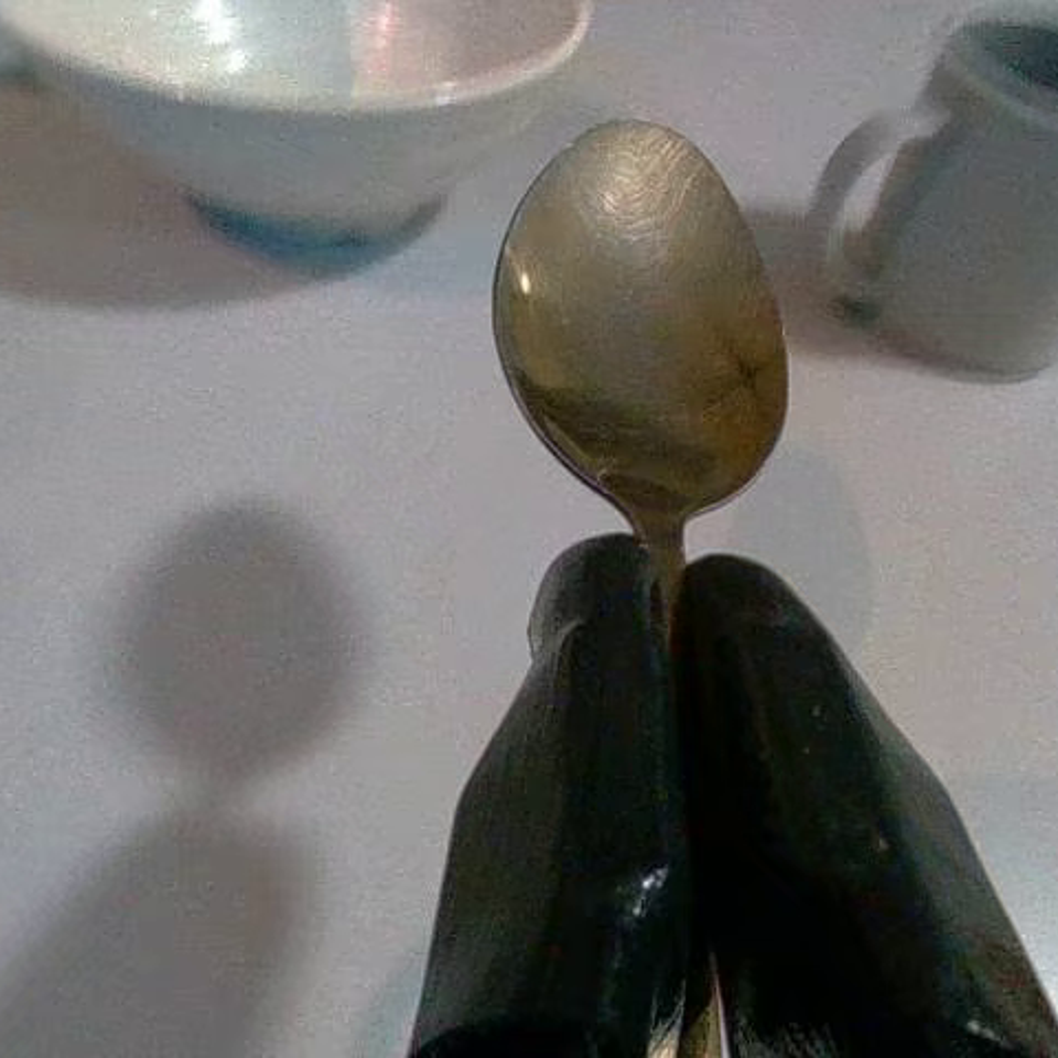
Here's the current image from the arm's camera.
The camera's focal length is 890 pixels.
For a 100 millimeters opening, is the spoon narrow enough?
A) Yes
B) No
A)
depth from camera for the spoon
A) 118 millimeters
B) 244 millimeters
A)
